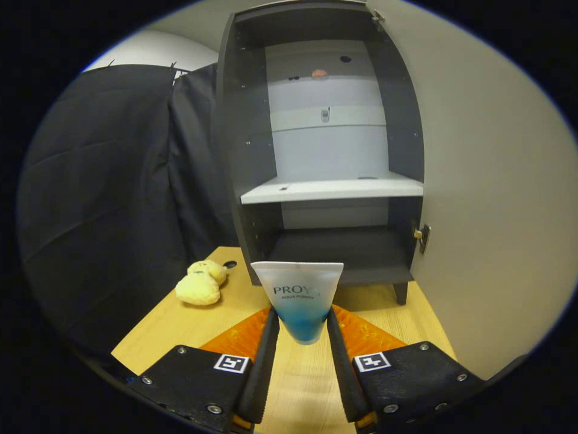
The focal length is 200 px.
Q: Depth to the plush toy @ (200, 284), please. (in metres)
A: 0.440 metres
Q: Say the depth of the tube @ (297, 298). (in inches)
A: 4.2 inches
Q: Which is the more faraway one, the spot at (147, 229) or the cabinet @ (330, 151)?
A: the spot at (147, 229)
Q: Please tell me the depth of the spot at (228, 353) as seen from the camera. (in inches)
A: 2.8 inches
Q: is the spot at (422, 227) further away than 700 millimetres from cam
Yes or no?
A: no
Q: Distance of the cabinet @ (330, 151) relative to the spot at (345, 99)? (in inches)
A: 7.9 inches
